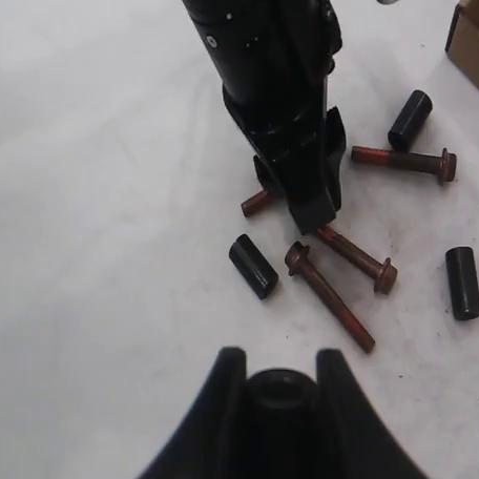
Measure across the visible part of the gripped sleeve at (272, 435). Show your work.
Actual size ≈ 1.4 cm
Endpoints: (245, 435), (316, 437)
Size in pixels = √((316 − 245)² + (437 − 435)²) = 71 px
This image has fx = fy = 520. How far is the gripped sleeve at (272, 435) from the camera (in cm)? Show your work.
Depth = focal length × actual size ÷ size in pixels = 520 × 1.4 ÷ 71 = 10.3 cm
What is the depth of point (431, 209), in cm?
30.9
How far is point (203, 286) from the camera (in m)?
0.316
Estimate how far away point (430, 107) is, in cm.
32.6
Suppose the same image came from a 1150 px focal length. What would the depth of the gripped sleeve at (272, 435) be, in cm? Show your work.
Depth = focal length × actual size ÷ size in pixels = 1150 × 1.4 ÷ 71 = 22.7 cm
